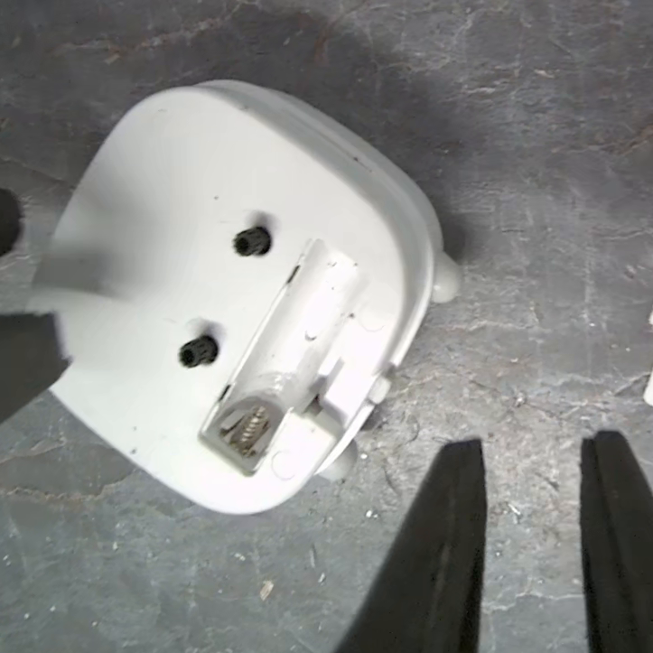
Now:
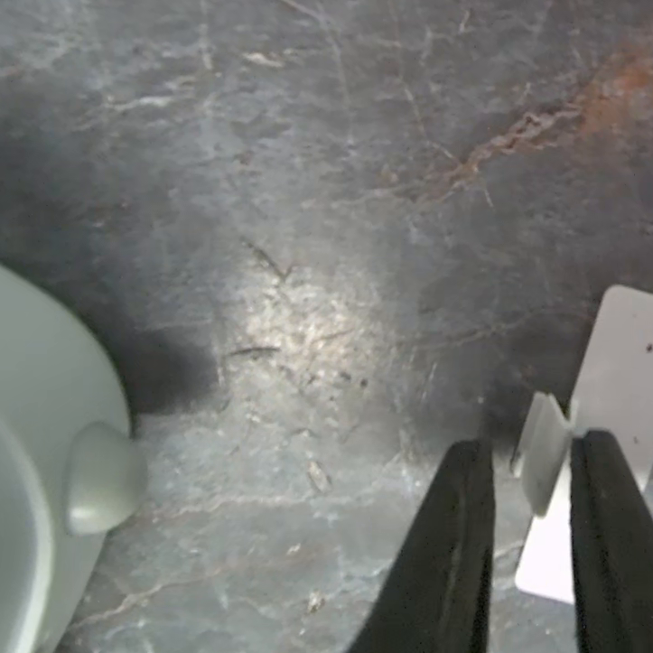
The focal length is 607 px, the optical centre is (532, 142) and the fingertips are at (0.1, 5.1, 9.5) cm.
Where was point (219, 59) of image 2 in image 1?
[522, 71]
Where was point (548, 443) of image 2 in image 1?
out of view
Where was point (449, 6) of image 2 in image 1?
[640, 55]
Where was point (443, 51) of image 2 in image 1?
[634, 76]
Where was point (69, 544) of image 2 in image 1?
[423, 308]
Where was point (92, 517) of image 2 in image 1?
[442, 291]
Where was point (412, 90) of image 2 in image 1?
[617, 95]
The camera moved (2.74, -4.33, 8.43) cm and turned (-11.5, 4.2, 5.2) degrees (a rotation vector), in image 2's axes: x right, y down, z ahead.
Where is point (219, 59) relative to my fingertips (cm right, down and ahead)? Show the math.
Match in image 1: (522, 71)
Lens distortion: small
With the camera's turn undone = (522, 71) rotated by (11.5, -4.2, -5.2) degrees = (463, -54)
Disparity in x = 463 - 219 = 244 px
Pixels from centre = 463 - 532 = -69 px
Depth = (focal length * move right - pixels from centre * move ahead) / disparity = (607 * 2.74 - (-69) * 8.43) / 244 = (1663.18 - (-581.67)) / 244 = 2244.85 / 244 = 9.2 cm
Right of the camera = (x - centre x) * depth / focal length = (219 - 532) * 9.2 / 607 = -4.7 cm
Down from the camera = (y - centre y) * depth / focal length = (59 - 142) * 9.2 / 607 = -1.3 cm
From the fingertips = (right, down, depth) - fingertips = (-4.7, -1.3, 9.2) - (0.1, 5.1, 9.5) = (-4.8, -6.4, -0.3) cm
If I closed now, would that point be between the fingertips? no
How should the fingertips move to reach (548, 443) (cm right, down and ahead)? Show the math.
Match in image 1: out of view, so can't triangulate
Depth ~ 10.3 cm
Right of the camera ~ 0.3 cm
Down from the camera ~ 4.8 cm
From the fingertips = (right, down, depth) - fingertips = (0.3, 4.8, 10.3) - (0.1, 5.1, 9.5) = (0.2, -0.3, 0.8) cm
If I closed now, would that point be between the fingertips? maybe
